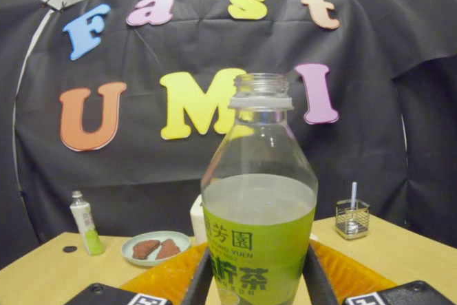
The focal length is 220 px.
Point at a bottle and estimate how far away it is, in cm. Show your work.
Pixel: (258, 180)
Edges: (202, 202), (315, 202)
Apparent size = 315 - 202 = 113 px
Actual size ≈ 5.5 cm
Depth = focal length · actual size / apparent size = 220 · 5.5 / 113 = 10.7 cm
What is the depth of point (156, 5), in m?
0.69
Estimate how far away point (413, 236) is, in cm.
43.3
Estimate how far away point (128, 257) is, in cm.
42.4
